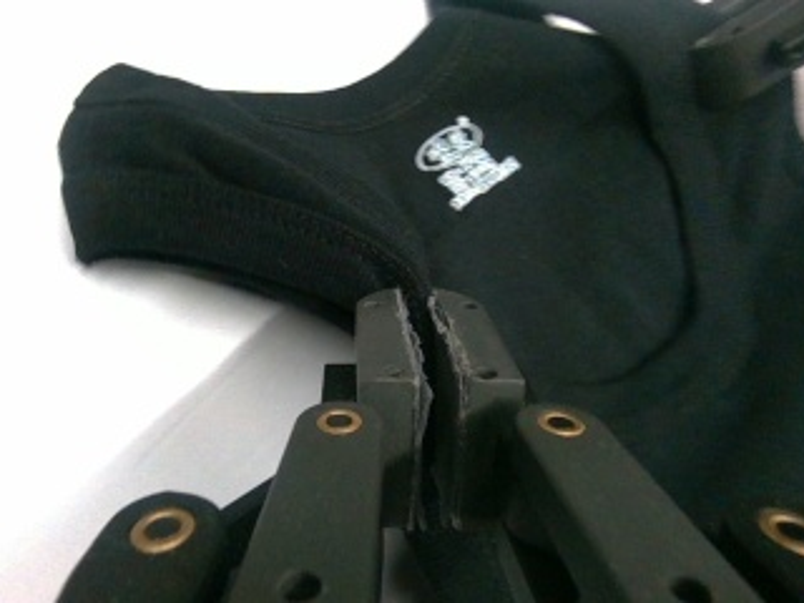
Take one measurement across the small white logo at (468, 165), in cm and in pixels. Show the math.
True size ≈ 2.4 cm
Edge pixels: (440, 131), (488, 190)
Apparent size = √((488 - 440)² + (190 - 131)²) = 76 px
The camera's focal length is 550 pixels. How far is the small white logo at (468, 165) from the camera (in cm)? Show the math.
Depth = focal length × true size / apparent size = 550 × 2.4 / 76 = 17.4 cm
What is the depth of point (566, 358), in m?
0.13
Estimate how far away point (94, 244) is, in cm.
11.2
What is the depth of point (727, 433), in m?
0.13
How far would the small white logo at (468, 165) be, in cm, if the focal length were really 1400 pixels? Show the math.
Depth = focal length × true size / apparent size = 1400 × 2.4 / 76 = 44.2 cm
